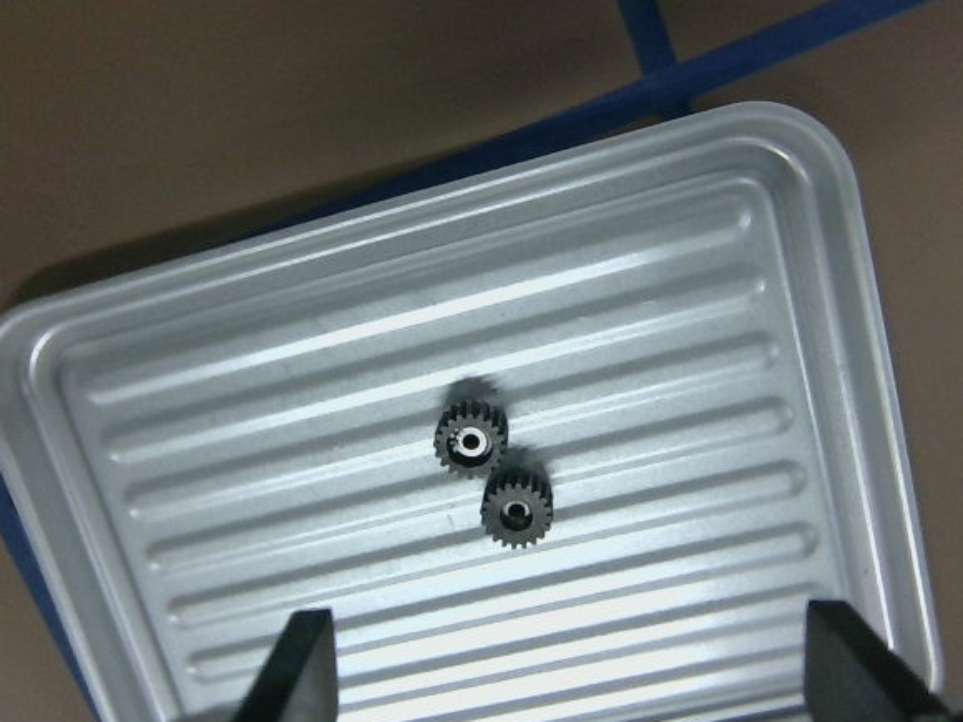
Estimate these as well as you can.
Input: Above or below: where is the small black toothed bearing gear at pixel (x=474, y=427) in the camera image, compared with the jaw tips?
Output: Above.
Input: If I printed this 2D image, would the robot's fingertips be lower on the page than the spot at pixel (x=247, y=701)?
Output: No.
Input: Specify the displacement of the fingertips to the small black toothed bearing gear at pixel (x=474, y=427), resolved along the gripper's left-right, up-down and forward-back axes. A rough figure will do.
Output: 2 cm to the left, 3 cm up and 6 cm forward.
